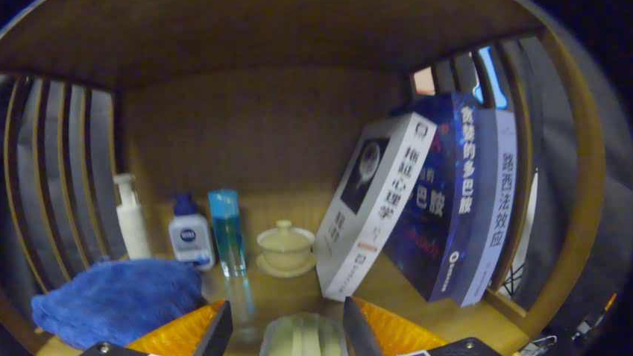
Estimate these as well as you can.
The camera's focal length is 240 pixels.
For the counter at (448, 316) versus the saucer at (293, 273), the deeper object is the saucer.
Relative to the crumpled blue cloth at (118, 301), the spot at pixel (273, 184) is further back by 25.2 cm.
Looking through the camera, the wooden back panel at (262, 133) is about 38.5 cm away.
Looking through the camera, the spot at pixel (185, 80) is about 35.1 cm away.
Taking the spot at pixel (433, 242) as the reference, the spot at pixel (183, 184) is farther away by 12.5 cm.
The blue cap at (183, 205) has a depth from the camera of 31.0 cm.
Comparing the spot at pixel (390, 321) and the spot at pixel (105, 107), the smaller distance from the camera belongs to the spot at pixel (390, 321).
